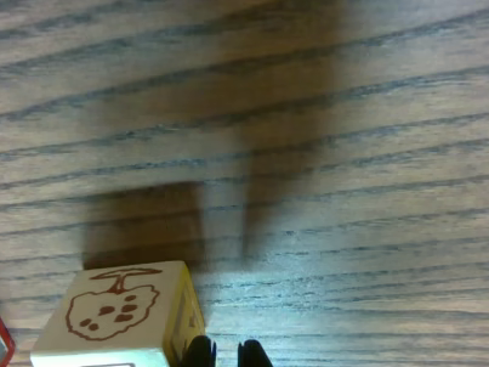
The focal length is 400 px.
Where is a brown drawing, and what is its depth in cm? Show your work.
Position in the image: (106, 312)
Opposite edges: (70, 304), (153, 304)
Span in pixels = 153 - 70 = 83 px
Real span ≈ 2.1 cm
Distance = focal length × real span / span in pixels = 400 × 2.1 / 83 = 10.1 cm
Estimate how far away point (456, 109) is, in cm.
8.4
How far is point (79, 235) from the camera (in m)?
0.105
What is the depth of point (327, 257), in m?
0.105
